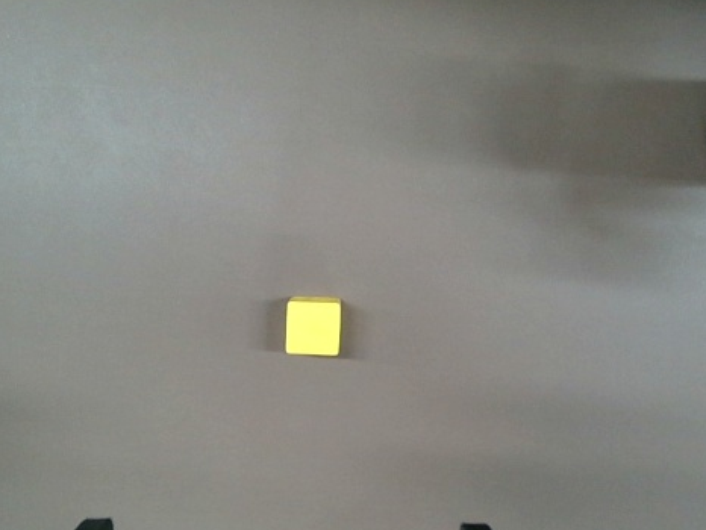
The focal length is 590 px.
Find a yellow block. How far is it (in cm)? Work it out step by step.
Position in the image: (312, 315)
Endpoints: (312, 297), (312, 355)
Apparent size = 355 - 297 = 58 px
Physical size ≈ 5.3 cm
Depth = focal length * physical size / apparent size = 590 * 5.3 / 58 = 53.9 cm
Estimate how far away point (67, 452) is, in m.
0.62
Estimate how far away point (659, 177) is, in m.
0.57
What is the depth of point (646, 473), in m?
0.61
